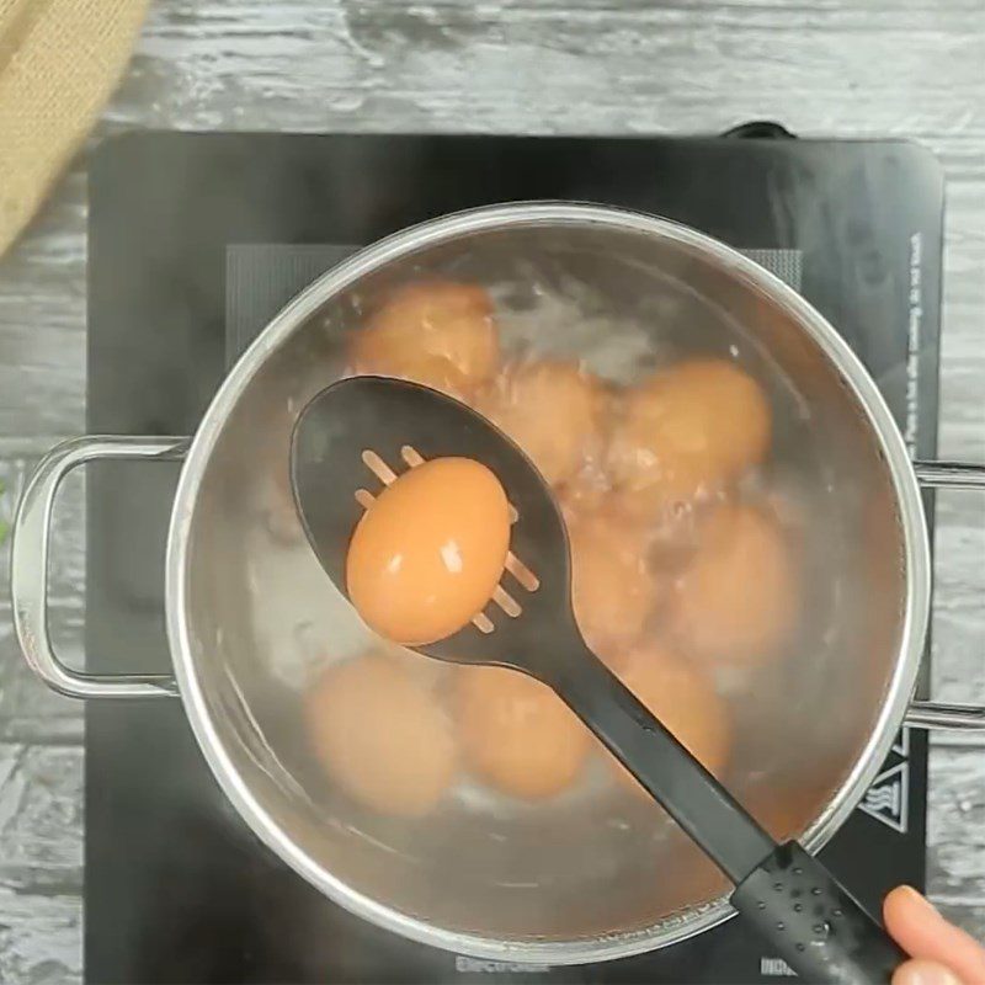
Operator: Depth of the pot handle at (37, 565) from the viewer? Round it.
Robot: About 0.63m from the camera.
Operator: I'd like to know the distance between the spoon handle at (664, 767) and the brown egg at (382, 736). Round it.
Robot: It comes to 0.10m.
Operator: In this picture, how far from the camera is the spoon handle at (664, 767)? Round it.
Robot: Its depth is about 0.61m.
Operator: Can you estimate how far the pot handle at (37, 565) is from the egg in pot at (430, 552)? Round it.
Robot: Around 0.12m.
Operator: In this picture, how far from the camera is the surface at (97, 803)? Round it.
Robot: 0.71m from the camera.
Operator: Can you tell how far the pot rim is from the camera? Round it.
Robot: Roughly 0.61m from the viewpoint.
